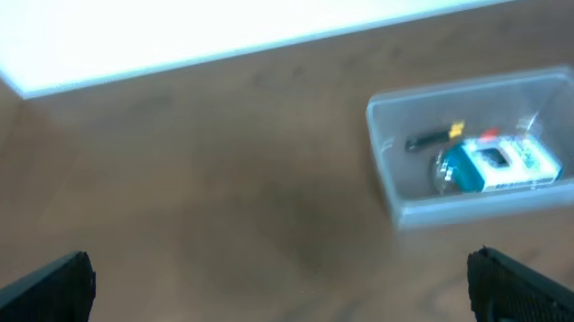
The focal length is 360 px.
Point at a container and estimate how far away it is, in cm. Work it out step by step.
Pixel: (546, 96)
Edge pixels: (495, 76), (516, 211)
Size in the image = sqrt((516 - 495)^2 + (211 - 76)^2) = 137 px
True size: about 20.4 cm
Distance = focal length * true size / size in the image = 360 * 20.4 / 137 = 53.6 cm
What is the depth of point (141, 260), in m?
0.552
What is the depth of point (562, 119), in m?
0.547
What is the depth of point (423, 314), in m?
0.463
